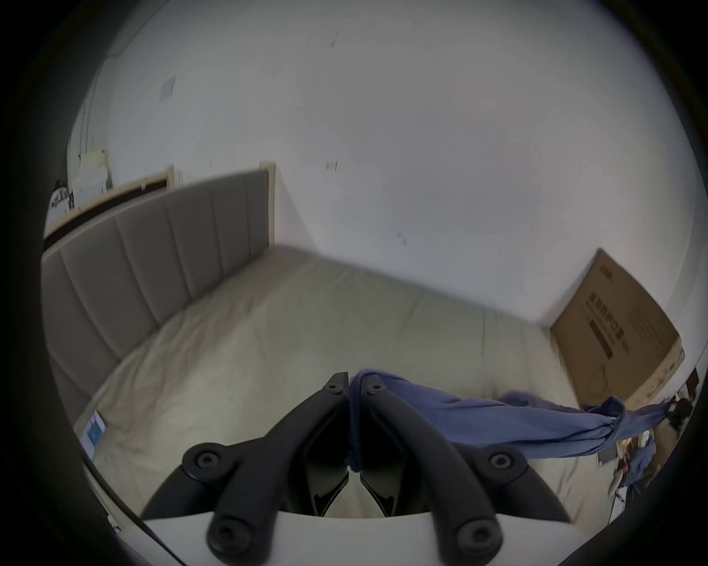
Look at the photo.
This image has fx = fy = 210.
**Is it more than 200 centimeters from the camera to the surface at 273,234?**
Nope

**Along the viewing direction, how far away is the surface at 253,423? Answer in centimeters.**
31.7 centimeters

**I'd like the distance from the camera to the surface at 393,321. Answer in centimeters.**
63.8 centimeters

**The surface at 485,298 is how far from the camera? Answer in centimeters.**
80.3 centimeters

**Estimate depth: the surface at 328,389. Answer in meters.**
0.088 meters

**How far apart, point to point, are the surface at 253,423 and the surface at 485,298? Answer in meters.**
0.934 meters

